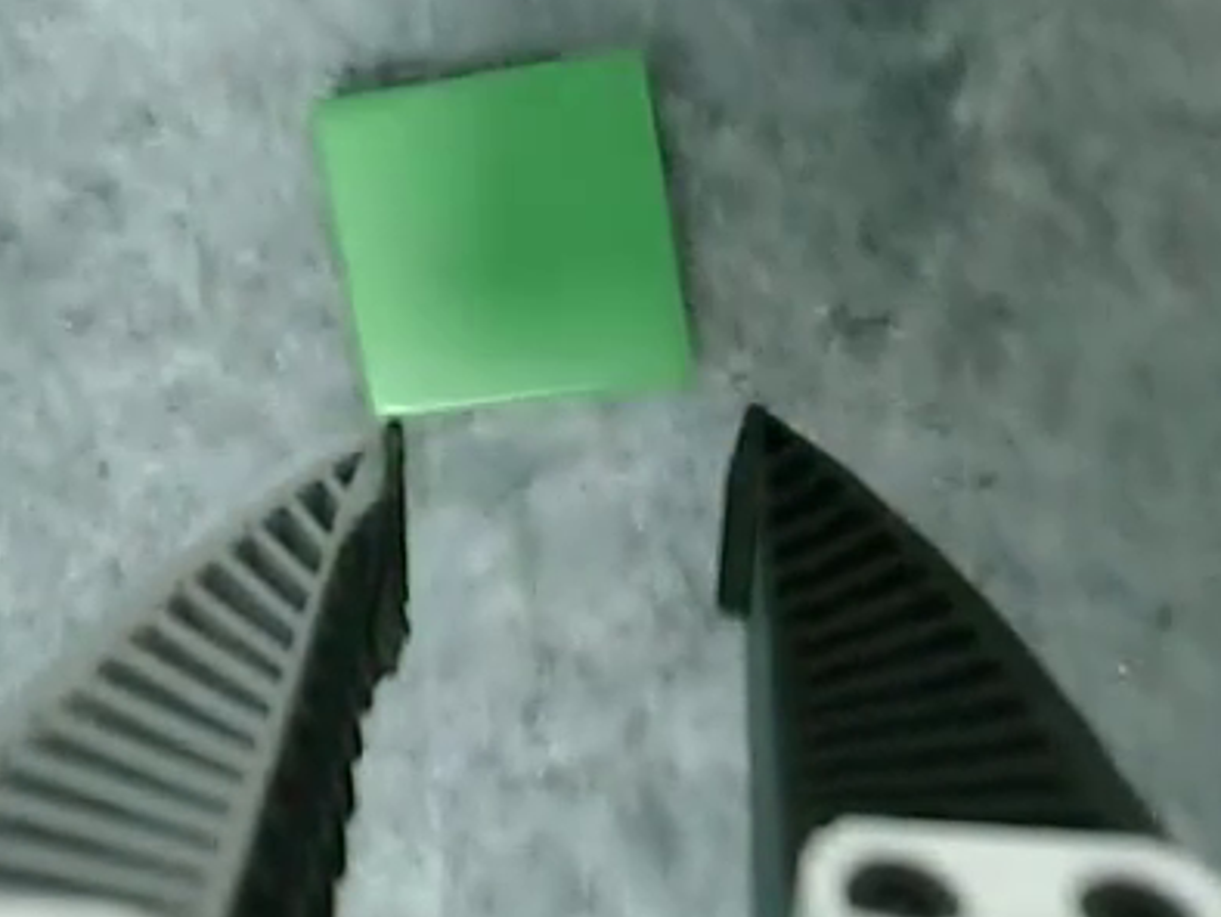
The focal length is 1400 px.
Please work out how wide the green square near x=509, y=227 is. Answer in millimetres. Roughly 35 mm
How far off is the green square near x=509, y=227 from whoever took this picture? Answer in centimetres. Roughly 14.4 cm
